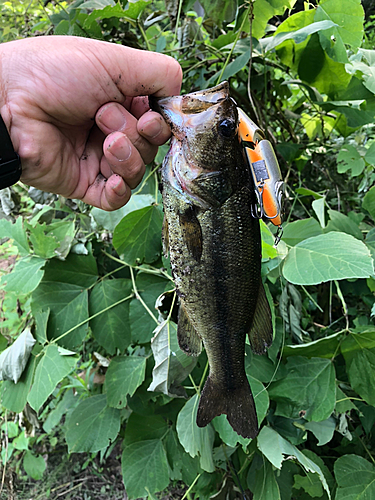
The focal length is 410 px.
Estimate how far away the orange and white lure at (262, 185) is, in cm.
22.3
